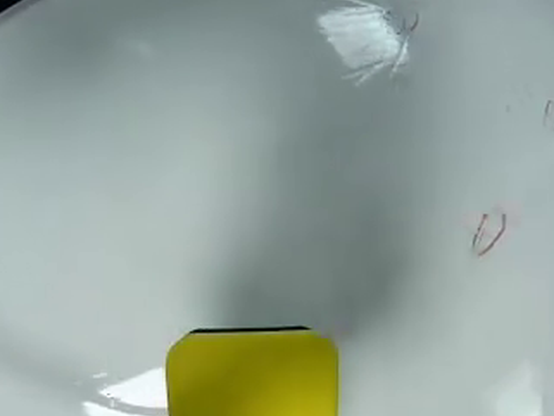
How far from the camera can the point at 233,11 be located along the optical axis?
221 mm

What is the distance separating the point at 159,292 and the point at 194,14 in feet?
0.591

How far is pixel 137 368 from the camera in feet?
0.542

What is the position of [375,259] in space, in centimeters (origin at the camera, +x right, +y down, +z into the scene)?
(5.4, 2.7, 19.5)

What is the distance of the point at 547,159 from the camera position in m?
0.235

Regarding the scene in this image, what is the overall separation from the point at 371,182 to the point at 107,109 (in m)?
0.158

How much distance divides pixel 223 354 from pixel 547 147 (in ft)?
0.976

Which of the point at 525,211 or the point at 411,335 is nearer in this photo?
the point at 411,335

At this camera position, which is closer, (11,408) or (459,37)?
(11,408)

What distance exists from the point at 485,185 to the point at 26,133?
11.61 inches

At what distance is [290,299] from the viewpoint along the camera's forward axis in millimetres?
184

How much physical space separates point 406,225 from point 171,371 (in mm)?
159

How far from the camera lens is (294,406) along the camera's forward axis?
0.084 meters

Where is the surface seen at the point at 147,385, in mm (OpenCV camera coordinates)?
(-68, 90, 164)

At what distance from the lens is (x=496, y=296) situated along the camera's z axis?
203mm

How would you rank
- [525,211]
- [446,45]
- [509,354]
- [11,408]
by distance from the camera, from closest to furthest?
[11,408]
[509,354]
[525,211]
[446,45]

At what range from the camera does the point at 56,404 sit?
153 mm

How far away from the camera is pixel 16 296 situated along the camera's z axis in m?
0.164

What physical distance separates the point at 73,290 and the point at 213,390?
126 mm

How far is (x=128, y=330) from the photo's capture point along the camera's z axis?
169 millimetres

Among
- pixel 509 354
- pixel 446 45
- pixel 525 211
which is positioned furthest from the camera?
pixel 446 45

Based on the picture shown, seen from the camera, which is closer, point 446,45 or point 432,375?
point 432,375

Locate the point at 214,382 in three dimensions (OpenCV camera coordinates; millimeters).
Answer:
(-16, 44, 85)
